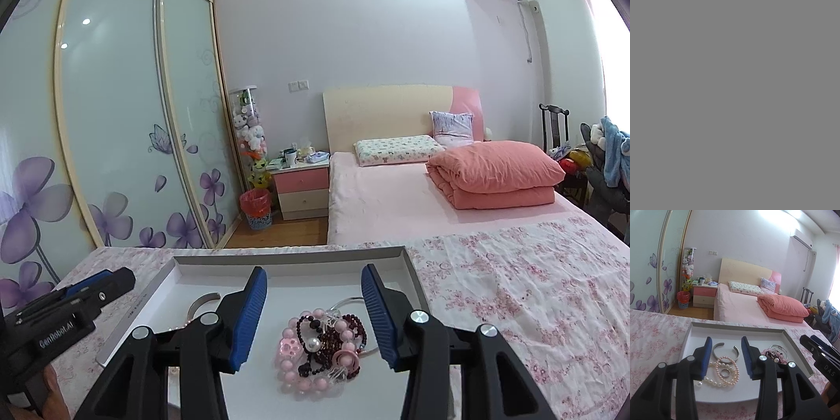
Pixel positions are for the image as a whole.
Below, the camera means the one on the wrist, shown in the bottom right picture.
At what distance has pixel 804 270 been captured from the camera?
2.227m

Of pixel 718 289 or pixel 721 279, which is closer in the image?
pixel 718 289

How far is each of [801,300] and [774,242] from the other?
1.627 metres

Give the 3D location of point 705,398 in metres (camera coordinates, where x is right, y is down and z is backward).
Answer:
(-0.049, 0.151, -0.127)

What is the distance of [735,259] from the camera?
1.870 metres

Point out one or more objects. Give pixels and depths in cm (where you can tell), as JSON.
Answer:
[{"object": "silver cuff", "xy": [725, 352], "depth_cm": 23.9}, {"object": "ring", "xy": [725, 372]}, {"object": "shallow white tray", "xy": [694, 332], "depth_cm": 26.3}, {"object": "floral cloth", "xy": [638, 342]}]

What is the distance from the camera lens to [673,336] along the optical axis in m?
0.235

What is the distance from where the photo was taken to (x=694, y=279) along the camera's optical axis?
1.916 m

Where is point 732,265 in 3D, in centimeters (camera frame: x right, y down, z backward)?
(-3.0, -102.2, -187.4)

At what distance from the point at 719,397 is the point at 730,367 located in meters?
0.073

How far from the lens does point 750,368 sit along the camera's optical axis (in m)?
0.075

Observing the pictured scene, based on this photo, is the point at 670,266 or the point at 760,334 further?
the point at 670,266

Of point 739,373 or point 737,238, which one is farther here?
point 737,238

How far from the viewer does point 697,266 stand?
1800mm

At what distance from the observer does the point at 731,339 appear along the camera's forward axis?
11.21 inches

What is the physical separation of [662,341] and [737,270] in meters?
2.017

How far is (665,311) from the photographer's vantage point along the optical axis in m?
1.412
